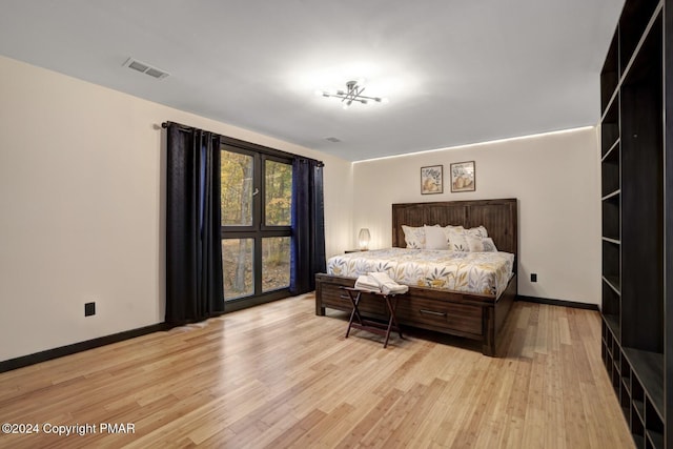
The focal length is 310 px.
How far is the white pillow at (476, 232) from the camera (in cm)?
436.1
